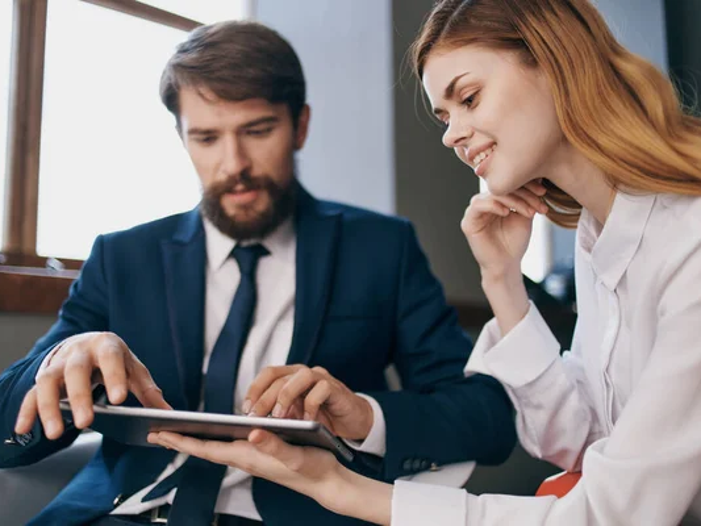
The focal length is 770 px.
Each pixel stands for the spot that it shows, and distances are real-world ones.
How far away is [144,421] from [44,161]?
4.69ft

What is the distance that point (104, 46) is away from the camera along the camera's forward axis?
7.59ft

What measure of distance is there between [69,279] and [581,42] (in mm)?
1280

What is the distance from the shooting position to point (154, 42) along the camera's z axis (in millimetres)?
2439

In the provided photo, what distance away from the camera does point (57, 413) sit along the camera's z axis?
973 mm

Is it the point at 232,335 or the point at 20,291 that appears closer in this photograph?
the point at 232,335

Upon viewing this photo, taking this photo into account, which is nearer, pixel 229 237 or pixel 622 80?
pixel 622 80

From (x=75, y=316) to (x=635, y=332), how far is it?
1.03m

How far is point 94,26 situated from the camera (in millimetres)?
2283

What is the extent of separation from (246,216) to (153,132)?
971mm

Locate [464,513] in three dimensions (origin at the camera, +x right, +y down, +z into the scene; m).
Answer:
(0.14, 0.31, 0.95)

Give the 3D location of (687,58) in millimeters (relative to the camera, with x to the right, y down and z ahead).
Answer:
(1763, -1071, 4050)

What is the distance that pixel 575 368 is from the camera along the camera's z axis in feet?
4.66

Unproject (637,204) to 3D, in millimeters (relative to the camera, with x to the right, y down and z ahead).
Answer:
(409, -84, 1103)

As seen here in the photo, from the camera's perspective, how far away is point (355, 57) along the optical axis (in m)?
2.71

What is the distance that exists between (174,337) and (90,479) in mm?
286

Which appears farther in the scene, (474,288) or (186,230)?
(474,288)

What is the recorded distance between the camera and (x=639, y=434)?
91cm

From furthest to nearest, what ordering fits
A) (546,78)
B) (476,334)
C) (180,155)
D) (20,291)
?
(476,334), (180,155), (20,291), (546,78)

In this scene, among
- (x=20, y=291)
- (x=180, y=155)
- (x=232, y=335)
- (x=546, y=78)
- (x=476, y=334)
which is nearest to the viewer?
(x=546, y=78)

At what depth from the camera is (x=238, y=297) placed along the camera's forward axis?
1.46 metres

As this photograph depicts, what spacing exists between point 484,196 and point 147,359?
27.1 inches

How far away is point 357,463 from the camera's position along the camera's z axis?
1316 mm
